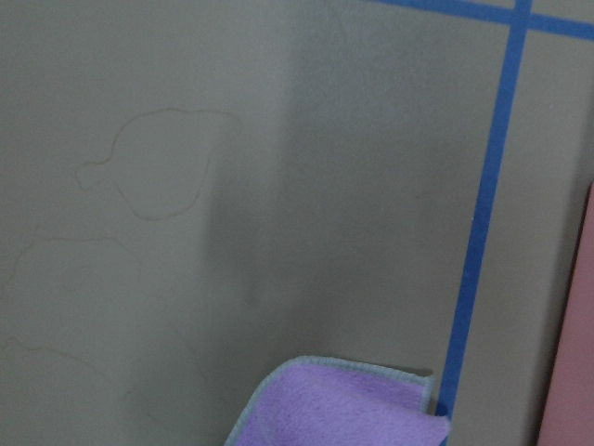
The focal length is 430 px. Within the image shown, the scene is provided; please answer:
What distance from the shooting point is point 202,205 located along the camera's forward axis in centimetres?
26.4

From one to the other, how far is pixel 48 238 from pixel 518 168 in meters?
0.290

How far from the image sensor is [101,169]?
10.49 inches

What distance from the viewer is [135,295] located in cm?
26.5

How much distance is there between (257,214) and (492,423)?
18.8 centimetres

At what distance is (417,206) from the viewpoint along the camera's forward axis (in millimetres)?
258

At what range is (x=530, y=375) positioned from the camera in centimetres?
25.5

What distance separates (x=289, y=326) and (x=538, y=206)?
0.166 m

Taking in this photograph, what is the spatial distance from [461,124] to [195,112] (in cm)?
16.2

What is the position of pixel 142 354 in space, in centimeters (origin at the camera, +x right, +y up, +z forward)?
(-9.6, -8.2, 26.5)

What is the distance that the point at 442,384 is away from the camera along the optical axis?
10.13 inches

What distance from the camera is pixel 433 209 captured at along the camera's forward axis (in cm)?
25.8

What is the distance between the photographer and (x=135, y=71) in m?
0.266

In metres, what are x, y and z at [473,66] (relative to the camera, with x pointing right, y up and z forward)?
(0.106, 0.093, 0.258)

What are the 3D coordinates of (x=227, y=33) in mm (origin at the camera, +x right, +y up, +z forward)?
(-43, 115, 264)

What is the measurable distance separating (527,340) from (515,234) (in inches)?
2.50

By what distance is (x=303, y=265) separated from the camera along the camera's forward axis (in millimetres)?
261

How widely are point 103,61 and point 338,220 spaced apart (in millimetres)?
176
